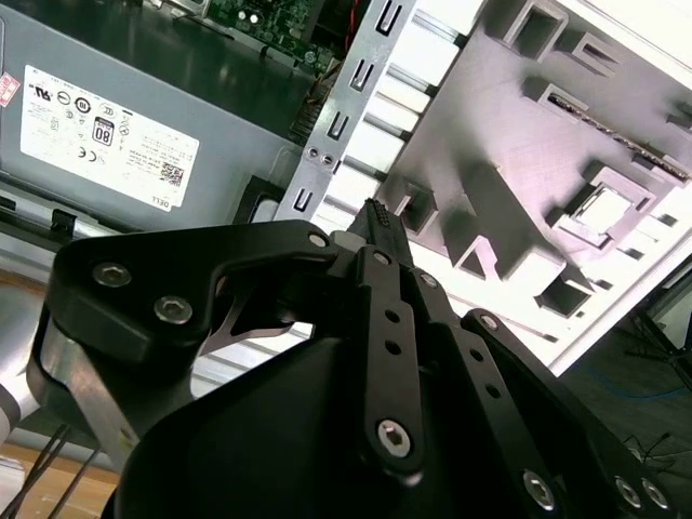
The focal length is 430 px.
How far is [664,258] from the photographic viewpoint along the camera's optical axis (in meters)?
0.404

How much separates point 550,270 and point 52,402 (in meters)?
0.235

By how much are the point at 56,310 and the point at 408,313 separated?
7.1 centimetres

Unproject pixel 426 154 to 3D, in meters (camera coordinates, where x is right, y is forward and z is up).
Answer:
(0.067, 0.352, 0.084)

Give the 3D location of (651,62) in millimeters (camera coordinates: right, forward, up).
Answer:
(223, 308, 141)

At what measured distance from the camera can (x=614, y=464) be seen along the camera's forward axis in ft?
0.270

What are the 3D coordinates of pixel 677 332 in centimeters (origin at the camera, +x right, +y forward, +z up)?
(103.7, 132.0, -23.9)

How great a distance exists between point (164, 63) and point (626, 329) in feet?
5.786

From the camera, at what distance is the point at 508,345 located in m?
0.113

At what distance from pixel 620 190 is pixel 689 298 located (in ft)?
4.019

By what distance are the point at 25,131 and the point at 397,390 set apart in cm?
21.5

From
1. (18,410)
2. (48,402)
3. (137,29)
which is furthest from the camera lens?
(18,410)

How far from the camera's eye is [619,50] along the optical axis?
30.4 cm

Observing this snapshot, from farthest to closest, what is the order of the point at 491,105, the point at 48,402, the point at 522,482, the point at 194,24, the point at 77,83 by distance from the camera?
1. the point at 491,105
2. the point at 194,24
3. the point at 77,83
4. the point at 48,402
5. the point at 522,482

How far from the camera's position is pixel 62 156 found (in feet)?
0.663

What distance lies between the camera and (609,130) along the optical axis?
1.014 ft

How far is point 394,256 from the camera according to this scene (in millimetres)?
137

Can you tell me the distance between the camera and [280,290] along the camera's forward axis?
0.116 m

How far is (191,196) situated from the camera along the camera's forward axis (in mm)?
211

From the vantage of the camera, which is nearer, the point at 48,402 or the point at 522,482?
the point at 522,482

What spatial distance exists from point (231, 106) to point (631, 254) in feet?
1.282

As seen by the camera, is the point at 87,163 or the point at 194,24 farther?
the point at 194,24

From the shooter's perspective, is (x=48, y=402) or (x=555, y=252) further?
(x=555, y=252)
